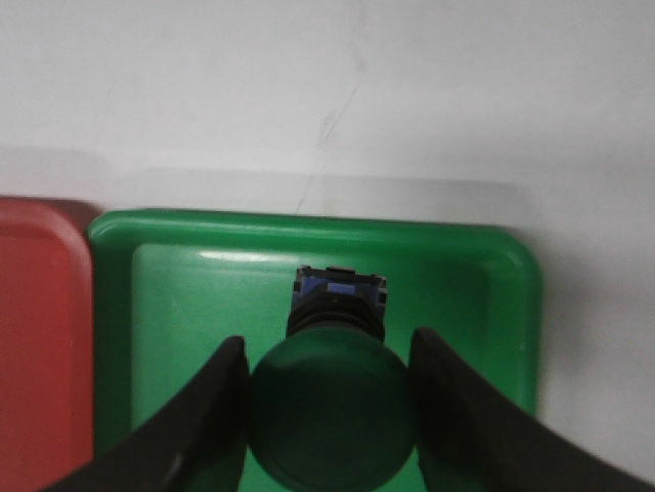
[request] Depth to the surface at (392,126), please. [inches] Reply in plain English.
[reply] It's roughly 11.2 in from the lens.
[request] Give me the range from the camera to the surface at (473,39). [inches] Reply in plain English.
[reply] Maybe 10.9 in.
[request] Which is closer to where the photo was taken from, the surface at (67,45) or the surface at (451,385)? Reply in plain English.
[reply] Going with the surface at (451,385).
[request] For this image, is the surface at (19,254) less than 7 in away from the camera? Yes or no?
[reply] No
